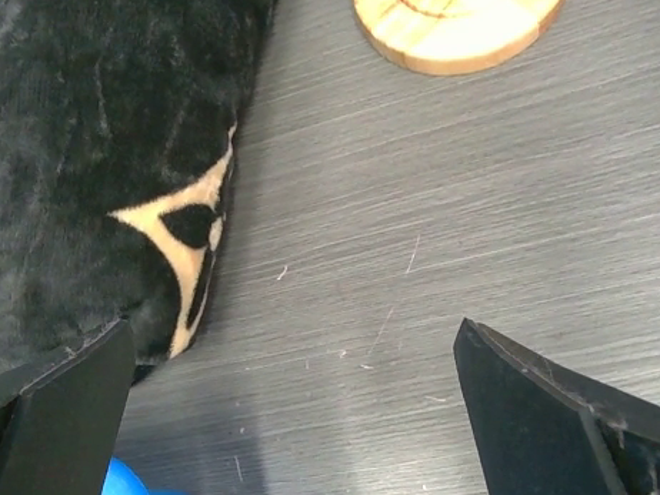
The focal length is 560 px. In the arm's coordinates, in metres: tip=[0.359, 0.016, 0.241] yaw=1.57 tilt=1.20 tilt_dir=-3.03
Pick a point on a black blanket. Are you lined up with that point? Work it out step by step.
Black blanket: pixel (9, 161)
Spot straight below the gripper: (401, 400)
Error right in the picture ≈ -0.168 m
Error up in the picture ≈ 0.108 m
Picture right, in the arm's axes = (cos(yaw), sin(yaw)) = (cos(1.57), sin(1.57)) = (0.001, 1.000)
Picture up, in the arm's axes = (-sin(yaw), cos(yaw)) = (-1.000, 0.001)
Move = error right * picture right + error up * picture up = -0.168 * (0.001, 1.000) + 0.108 * (-1.000, 0.001) = (-0.108, -0.168) m
Goal = tip + move = (0.359, 0.016) + (-0.108, -0.168) = (0.251, -0.152) m
Length of the move = sqrt((-0.108)^2 + (-0.168)^2) = 0.200 m
Lined up (within 0.02 m)? 0.200 >= 0.02, so no
